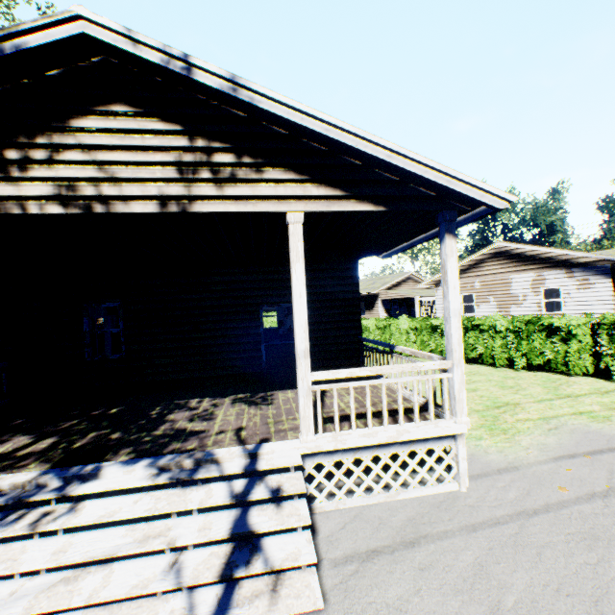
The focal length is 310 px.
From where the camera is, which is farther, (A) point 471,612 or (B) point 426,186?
(B) point 426,186

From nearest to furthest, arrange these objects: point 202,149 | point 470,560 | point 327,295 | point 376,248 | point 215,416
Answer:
point 470,560
point 202,149
point 215,416
point 376,248
point 327,295

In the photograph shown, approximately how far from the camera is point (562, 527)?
13.2 feet

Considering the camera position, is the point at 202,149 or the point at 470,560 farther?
the point at 202,149

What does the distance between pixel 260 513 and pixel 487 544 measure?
2.84 meters

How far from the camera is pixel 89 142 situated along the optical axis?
4.17 meters

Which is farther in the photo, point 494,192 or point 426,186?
point 426,186

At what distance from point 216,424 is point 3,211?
4.46 metres

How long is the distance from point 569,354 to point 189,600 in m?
13.7

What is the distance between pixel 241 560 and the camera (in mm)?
3307

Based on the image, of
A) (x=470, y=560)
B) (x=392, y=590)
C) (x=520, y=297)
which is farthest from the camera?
(x=520, y=297)

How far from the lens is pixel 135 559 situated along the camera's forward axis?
11.2 ft

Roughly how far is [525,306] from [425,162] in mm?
19364

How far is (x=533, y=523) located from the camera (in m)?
4.13

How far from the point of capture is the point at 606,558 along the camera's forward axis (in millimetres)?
3518

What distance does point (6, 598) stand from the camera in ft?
9.89

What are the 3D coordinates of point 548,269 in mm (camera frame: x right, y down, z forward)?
(14274, -2251, 18234)

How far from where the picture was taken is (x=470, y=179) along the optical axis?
171 inches

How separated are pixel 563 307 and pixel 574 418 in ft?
43.8

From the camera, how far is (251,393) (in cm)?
780

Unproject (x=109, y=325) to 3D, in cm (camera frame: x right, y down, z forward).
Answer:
(-900, 81, 1395)

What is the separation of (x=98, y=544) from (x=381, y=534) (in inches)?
133

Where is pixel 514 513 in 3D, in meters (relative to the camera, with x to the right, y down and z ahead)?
(2.92, 2.91, 4.34)
